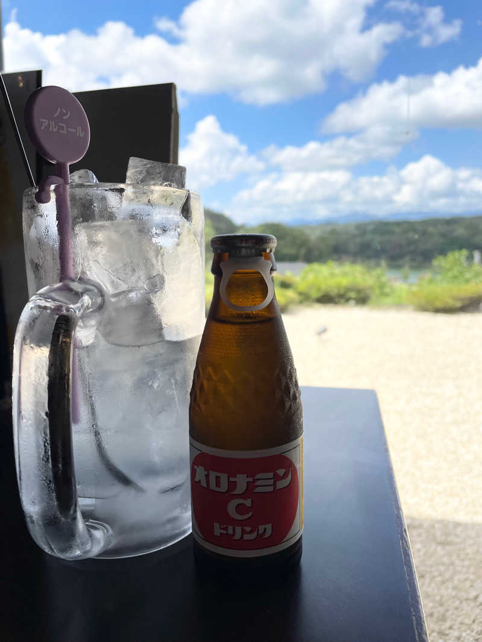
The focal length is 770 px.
<question>Width across the white plastic ring on bottle at (246, 265), please. Report lengths in metres.</question>
<answer>About 0.023 m.</answer>
<question>Grasp planning: width of the brown glass bottle at (246, 419) (metres)?</question>
<answer>About 0.048 m.</answer>
<question>How far does the camera sit from the white plastic ring on bottle at (246, 265) (metres)?</question>
<answer>About 0.325 m.</answer>
